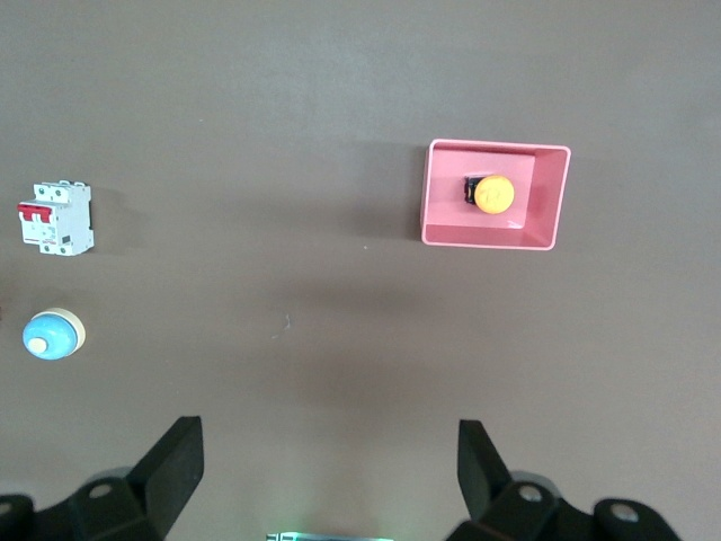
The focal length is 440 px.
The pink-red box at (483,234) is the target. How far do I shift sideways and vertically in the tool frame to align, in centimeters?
Right: 15.4 centimeters; up: 6.3 centimeters
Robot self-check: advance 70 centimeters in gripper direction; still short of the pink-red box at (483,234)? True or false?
False
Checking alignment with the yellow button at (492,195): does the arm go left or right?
Right
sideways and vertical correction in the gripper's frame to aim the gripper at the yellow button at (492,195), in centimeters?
Right: 14.4 centimeters; up: 10.4 centimeters
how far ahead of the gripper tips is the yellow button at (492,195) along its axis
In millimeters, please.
288 millimeters
